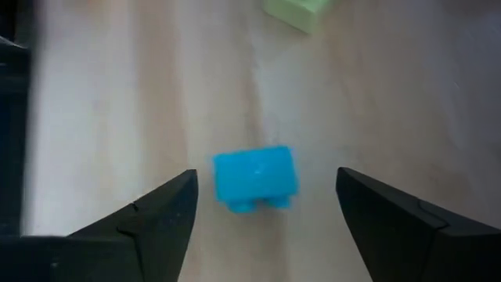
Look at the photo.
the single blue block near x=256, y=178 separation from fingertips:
0.01m
